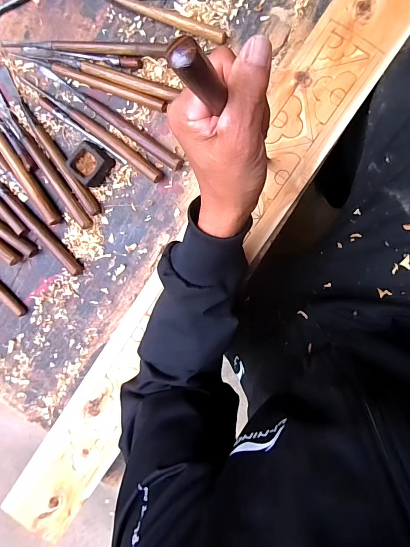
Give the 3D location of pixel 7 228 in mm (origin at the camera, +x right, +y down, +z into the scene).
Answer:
(-288, -71, 516)

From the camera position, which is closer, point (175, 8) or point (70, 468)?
point (175, 8)

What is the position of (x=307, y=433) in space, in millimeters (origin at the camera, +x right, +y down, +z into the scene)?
(76, 114, 260)

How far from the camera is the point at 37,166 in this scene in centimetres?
49.1

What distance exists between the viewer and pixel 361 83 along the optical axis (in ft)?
1.168

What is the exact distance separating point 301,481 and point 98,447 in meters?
0.387

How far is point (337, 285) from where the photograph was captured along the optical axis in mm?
499

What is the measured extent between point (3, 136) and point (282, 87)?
402 mm

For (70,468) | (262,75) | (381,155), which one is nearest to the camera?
(262,75)

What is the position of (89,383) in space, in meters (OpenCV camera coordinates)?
(-0.159, 0.147, 0.513)

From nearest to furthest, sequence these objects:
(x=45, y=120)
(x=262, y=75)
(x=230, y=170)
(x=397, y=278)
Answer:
(x=262, y=75) → (x=230, y=170) → (x=397, y=278) → (x=45, y=120)

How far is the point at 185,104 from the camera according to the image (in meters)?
0.216

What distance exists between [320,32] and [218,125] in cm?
26.5

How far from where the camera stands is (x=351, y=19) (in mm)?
340

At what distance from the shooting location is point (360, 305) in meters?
0.460

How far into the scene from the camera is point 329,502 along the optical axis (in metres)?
0.213

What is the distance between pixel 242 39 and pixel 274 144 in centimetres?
15.1

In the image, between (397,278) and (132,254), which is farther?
(132,254)

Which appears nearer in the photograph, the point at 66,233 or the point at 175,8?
the point at 175,8

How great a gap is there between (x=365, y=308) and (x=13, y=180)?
21.08 inches

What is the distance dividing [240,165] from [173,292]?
14.3 centimetres

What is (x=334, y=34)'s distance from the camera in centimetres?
34.9

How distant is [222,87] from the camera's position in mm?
193
